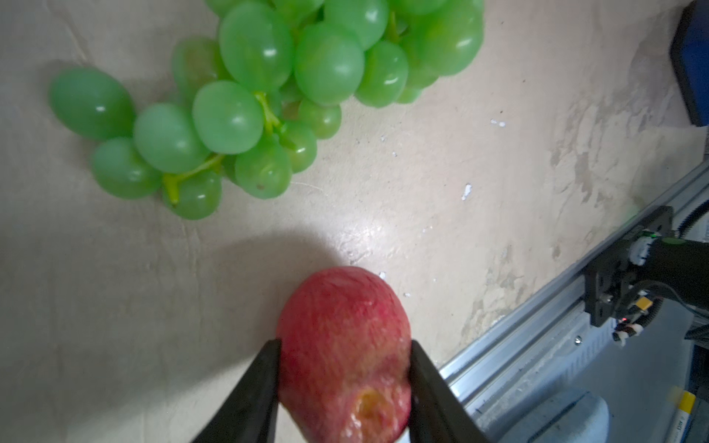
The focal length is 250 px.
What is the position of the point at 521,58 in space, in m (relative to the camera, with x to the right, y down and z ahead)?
(0.124, -0.099, 0.170)

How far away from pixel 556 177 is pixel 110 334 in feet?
0.982

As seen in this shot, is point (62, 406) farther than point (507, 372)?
No

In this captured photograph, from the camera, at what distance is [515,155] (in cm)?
18.1

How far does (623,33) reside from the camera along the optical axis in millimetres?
223

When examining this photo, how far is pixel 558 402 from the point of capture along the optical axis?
0.231 m

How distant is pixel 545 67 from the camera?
0.182 metres

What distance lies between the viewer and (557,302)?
0.776 feet

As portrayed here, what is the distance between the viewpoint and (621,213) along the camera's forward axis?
27.3cm

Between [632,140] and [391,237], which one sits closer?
[391,237]

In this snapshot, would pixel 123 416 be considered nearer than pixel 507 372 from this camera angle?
Yes

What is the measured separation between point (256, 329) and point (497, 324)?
0.189 metres

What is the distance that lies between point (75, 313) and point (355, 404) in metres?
0.102

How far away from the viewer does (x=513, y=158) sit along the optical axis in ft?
0.591

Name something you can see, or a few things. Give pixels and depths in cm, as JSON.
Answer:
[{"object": "grapes", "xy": [249, 76], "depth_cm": 6.3}]

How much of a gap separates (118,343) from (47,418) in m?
0.031

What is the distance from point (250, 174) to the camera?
0.074m

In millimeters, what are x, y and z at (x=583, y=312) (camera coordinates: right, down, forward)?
(256, 97, 261)
